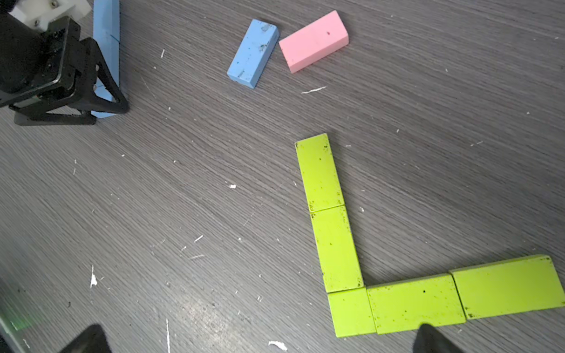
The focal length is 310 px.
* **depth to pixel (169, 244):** 314 millimeters
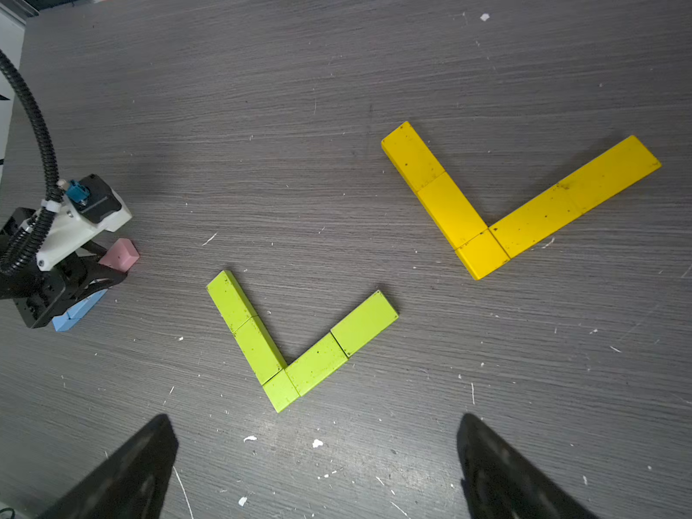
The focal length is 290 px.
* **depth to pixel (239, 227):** 335 millimeters
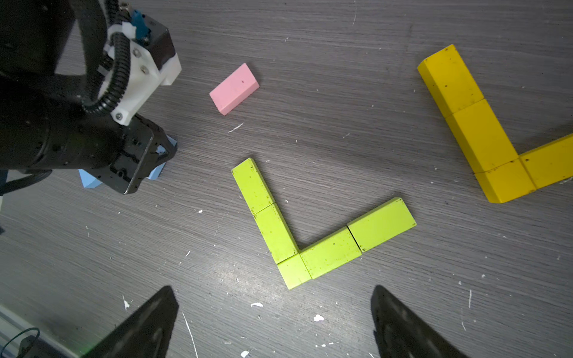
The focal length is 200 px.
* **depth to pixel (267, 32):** 266 millimeters
